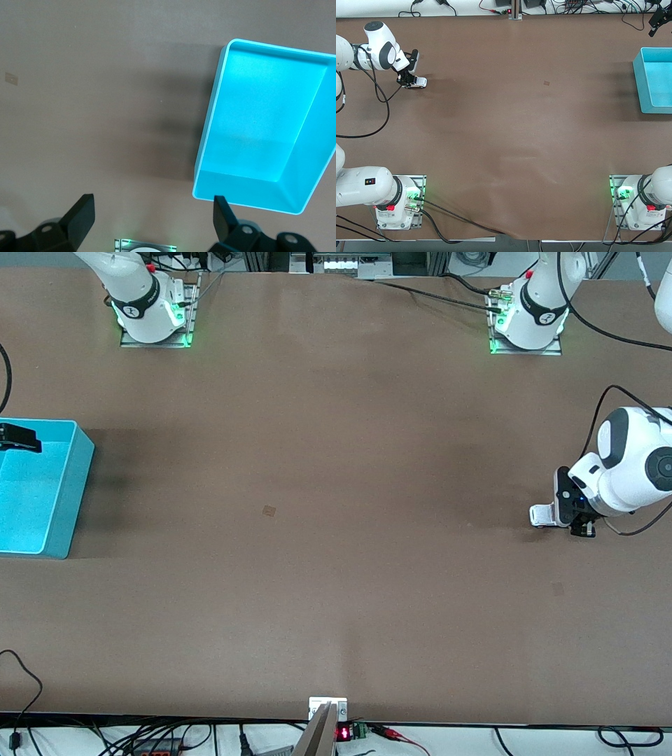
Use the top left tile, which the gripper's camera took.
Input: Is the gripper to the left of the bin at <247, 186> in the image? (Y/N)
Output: Y
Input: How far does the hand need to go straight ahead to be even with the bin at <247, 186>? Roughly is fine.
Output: The bin at <247, 186> is 31 centimetres ahead.
